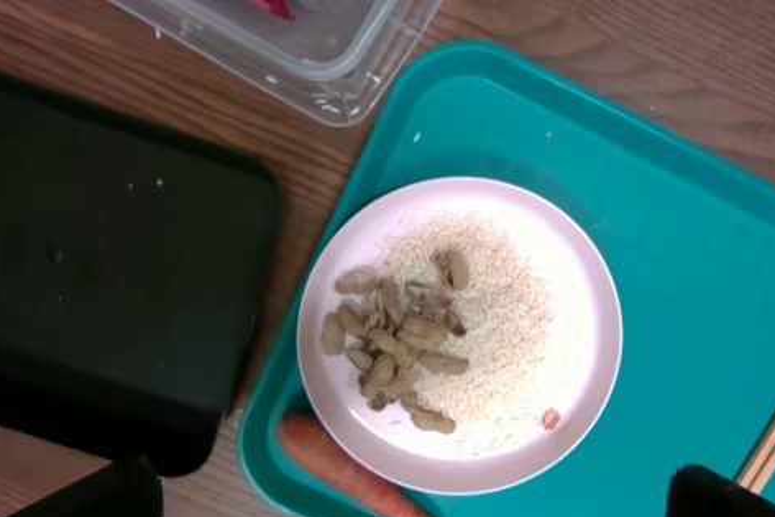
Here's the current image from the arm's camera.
**If someone accidentally deleted half the image and the part of the teal tray seen at 739,268 vanished, which half went, left or right?**
right

**Coming at the carrot from the side opposite the gripper: is that from the left or right in the image?**
left

